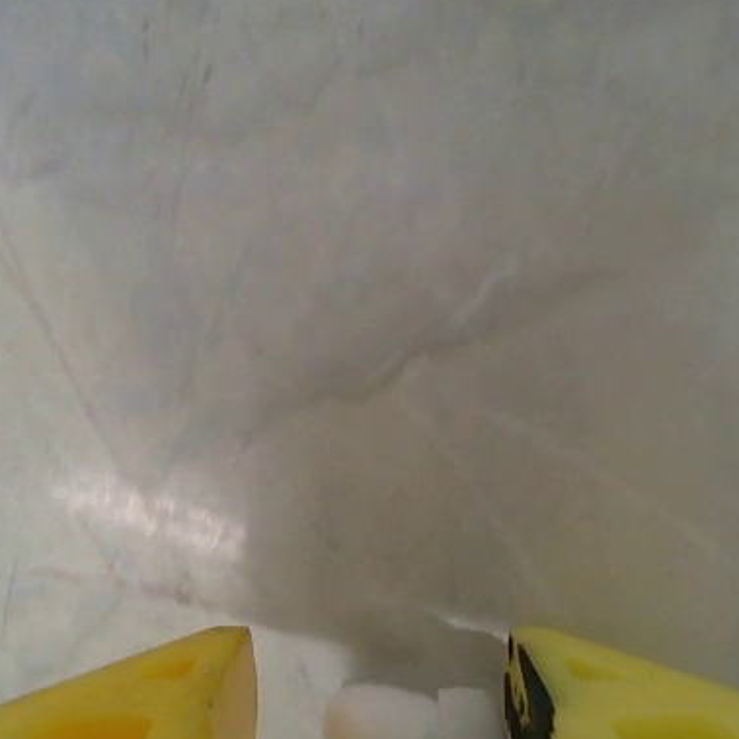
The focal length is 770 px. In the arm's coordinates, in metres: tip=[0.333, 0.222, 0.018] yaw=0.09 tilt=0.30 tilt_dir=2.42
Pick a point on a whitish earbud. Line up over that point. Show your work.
Whitish earbud: pixel (392, 738)
Spot straight below the gripper: (388, 642)
Error right in the picture ≈ 0.001 m
Error up in the picture ≈ -0.010 m
Picture right, in the arm's axes = (cos(yaw), sin(yaw)) = (cos(0.09), sin(0.09)) = (0.996, 0.090)
Picture up, in the arm's axes = (-sin(yaw), cos(yaw)) = (-0.090, 0.996)
Move = error right * picture right + error up * picture up = 0.001 * (0.996, 0.090) + (-0.010) * (-0.090, 0.996) = (0.002, -0.010) m
Target = tip + move = (0.333, 0.222) + (0.002, -0.010) = (0.335, 0.212) m
Distance to move = sqrt(0.002^2 + (-0.010)^2) = 0.010 m
Already lined up (within 0.02 m)? 0.010 < 0.02, so yes
